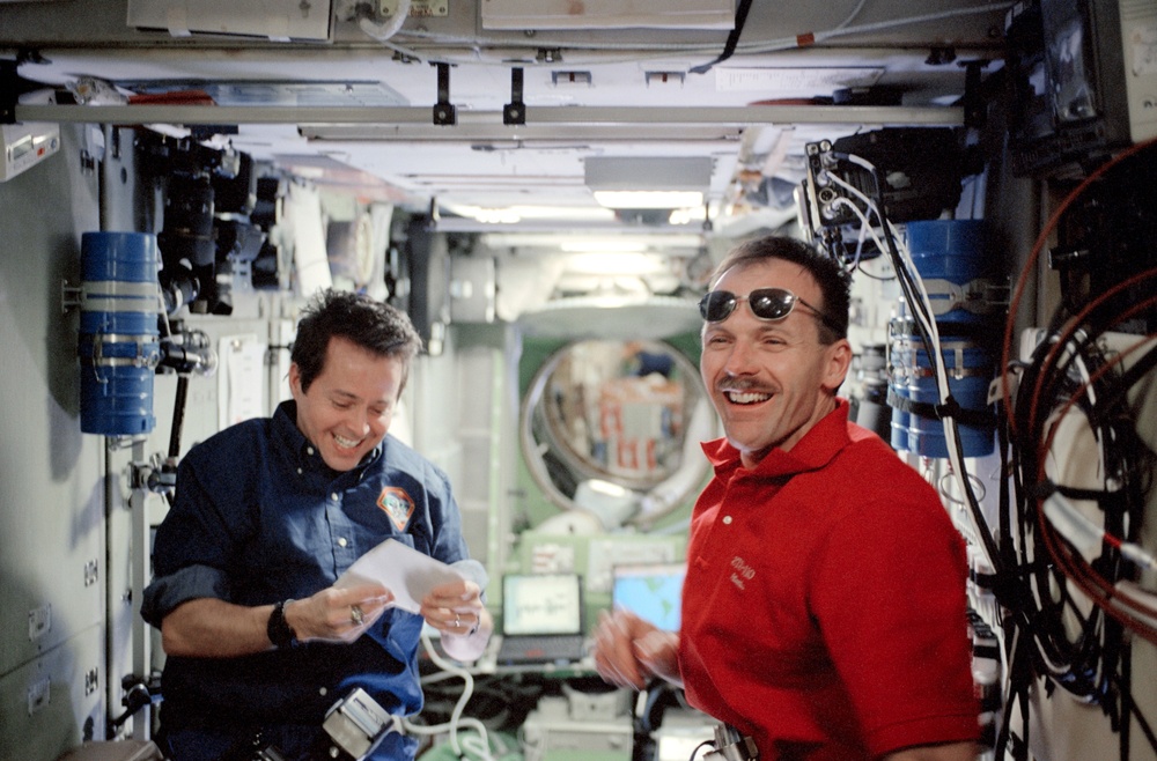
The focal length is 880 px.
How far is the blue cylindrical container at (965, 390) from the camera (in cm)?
226.4
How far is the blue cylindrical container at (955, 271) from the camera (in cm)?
230.5
